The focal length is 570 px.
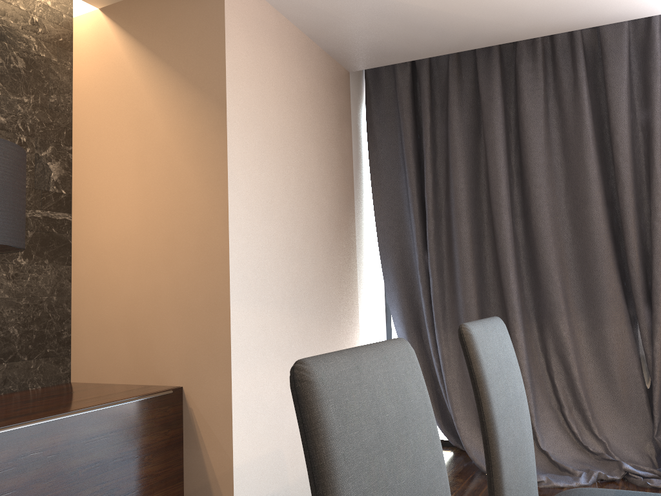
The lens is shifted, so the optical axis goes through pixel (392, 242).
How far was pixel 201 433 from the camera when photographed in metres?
2.36

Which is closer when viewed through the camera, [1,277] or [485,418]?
[485,418]

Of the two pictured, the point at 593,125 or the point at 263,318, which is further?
the point at 593,125

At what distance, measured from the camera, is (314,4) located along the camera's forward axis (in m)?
2.85

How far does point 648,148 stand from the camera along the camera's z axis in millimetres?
3367

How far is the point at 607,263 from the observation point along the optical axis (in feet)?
11.0

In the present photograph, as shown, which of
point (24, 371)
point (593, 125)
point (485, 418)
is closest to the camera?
point (485, 418)

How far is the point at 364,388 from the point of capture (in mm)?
812

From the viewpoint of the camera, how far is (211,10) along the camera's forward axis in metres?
2.49

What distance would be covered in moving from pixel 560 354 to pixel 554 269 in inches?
20.0

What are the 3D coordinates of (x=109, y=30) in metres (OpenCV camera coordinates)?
(-1.37, -1.03, 2.75)

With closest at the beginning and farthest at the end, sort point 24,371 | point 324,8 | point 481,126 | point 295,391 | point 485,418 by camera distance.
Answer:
1. point 295,391
2. point 485,418
3. point 24,371
4. point 324,8
5. point 481,126

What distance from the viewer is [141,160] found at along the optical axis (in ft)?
8.56

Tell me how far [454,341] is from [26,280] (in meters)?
2.31

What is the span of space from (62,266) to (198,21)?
4.34ft

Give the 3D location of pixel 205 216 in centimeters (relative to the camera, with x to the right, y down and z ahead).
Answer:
(-80, -11, 243)

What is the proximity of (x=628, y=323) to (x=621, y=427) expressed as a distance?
60cm

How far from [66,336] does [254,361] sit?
3.22 feet

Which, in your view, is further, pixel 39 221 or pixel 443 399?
pixel 443 399

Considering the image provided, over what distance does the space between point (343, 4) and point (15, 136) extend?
1.65m

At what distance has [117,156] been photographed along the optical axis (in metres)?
2.68

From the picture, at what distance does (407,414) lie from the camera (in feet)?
2.96

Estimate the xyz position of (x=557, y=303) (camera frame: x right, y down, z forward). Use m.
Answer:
(0.98, 0.37, 3.40)
